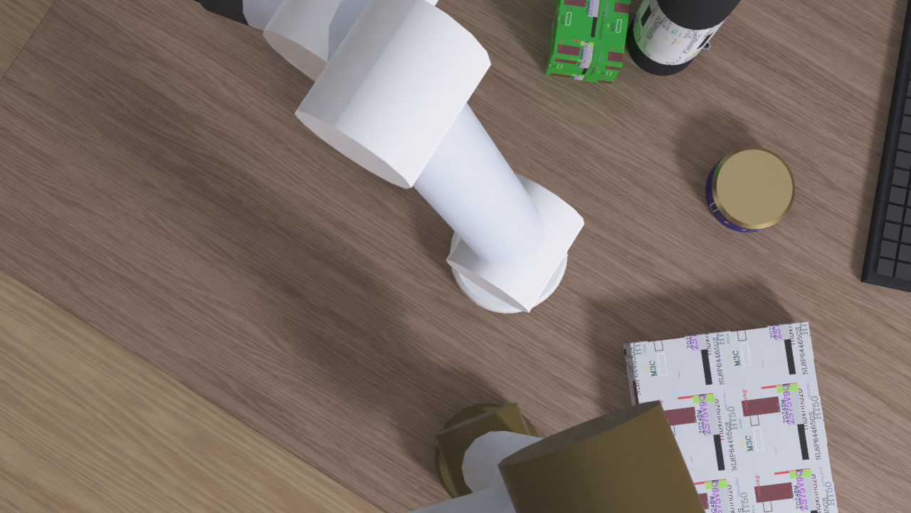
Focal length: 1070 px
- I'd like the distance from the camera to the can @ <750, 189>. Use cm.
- ~107.8 centimetres.
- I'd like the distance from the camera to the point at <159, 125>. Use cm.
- ~111.1 centimetres.
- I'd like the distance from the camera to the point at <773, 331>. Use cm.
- ~106.0 centimetres.
